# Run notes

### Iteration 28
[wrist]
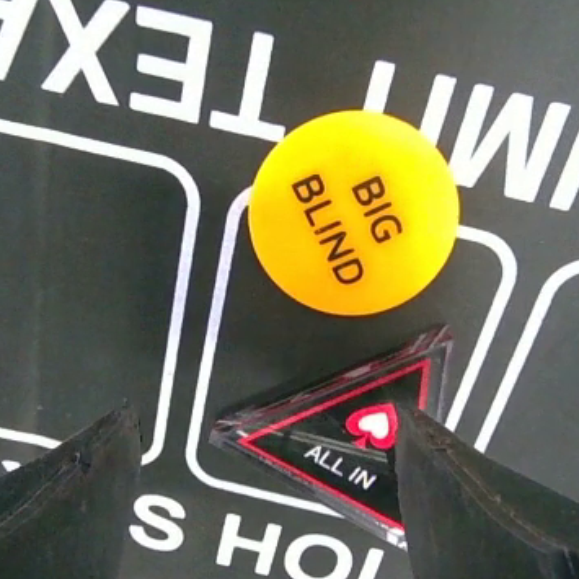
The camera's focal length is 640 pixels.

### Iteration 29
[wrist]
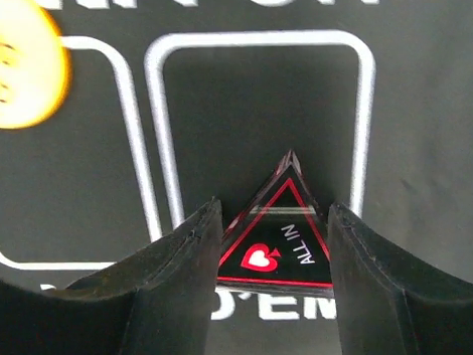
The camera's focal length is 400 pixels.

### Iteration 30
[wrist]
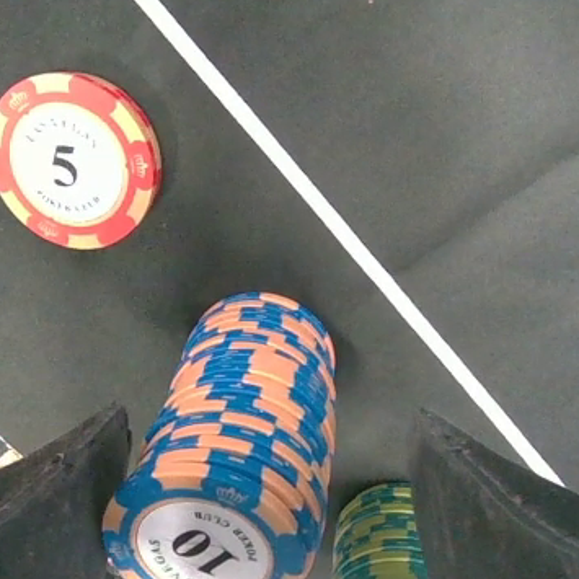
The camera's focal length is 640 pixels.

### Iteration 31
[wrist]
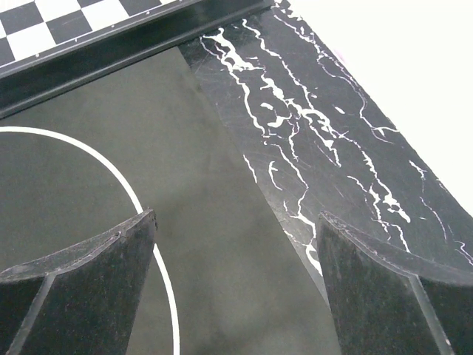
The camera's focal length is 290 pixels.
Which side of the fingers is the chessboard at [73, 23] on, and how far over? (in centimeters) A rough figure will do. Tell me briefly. Roughly 15 centimeters left.
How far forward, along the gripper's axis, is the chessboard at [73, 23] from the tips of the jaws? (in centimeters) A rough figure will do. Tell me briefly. Still 21 centimeters.
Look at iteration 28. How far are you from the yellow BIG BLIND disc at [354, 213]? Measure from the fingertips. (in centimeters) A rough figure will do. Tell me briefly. 5 centimeters from the fingertips.
